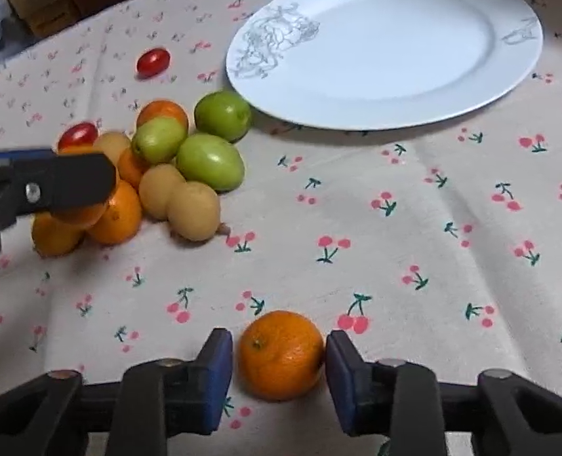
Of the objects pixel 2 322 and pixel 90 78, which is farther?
pixel 90 78

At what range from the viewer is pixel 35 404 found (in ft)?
0.258

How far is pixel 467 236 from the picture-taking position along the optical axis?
19.8 centimetres

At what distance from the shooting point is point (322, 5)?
1.135 ft

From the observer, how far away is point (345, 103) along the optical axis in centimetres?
26.3

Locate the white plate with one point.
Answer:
[387, 48]

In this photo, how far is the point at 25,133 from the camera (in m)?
0.359

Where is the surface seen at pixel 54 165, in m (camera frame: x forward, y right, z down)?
(0.125, -0.063, -0.017)

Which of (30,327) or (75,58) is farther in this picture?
(75,58)

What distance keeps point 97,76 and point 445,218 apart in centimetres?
31.0

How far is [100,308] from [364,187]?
14.0cm

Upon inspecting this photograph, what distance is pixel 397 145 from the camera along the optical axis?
0.788 ft

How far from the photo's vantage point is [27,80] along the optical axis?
1.386ft

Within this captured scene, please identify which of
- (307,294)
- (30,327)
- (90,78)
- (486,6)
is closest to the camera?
(307,294)

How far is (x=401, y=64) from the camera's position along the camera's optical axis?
0.279 metres

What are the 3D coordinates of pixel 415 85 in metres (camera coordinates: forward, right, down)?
(0.262, 0.076, -0.081)

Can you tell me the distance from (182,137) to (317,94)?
82 mm

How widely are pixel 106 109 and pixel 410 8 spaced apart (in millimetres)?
235
